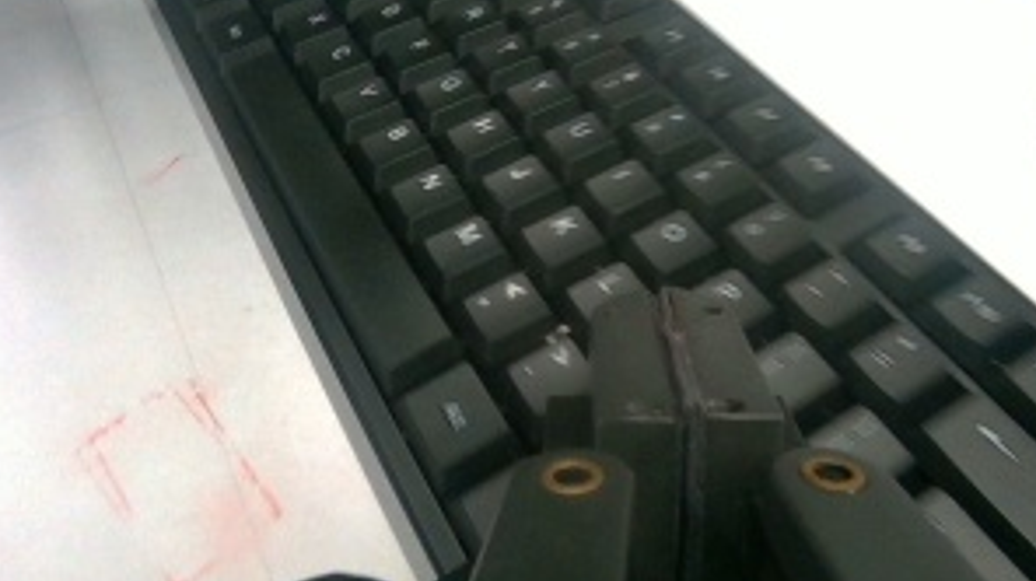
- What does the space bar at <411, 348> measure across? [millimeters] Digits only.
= 16
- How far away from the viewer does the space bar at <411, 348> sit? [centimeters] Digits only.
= 15.0
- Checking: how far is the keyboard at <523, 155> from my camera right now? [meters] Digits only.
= 0.180
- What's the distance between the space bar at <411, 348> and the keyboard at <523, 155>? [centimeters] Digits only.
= 5.6
